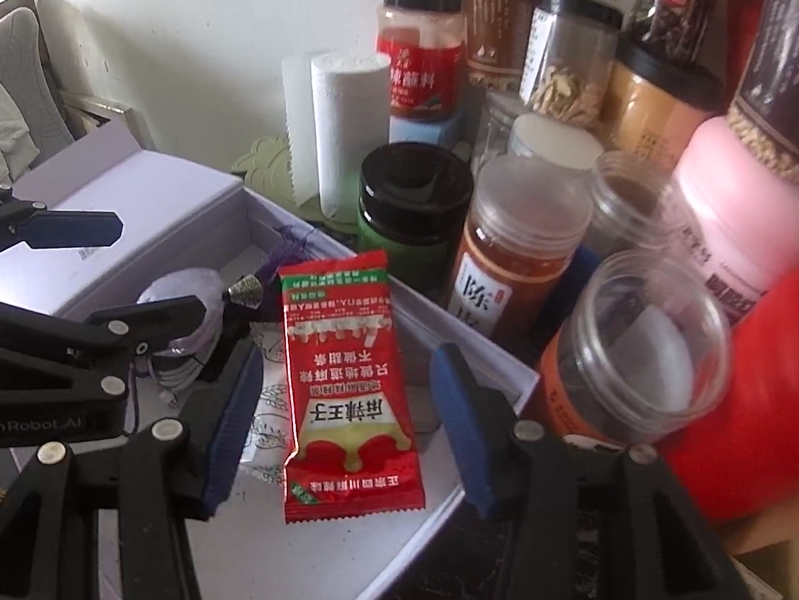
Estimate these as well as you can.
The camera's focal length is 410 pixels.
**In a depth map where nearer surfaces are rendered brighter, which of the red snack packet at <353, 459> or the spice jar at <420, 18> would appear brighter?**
the red snack packet

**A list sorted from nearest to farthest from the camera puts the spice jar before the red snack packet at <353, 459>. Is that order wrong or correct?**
wrong

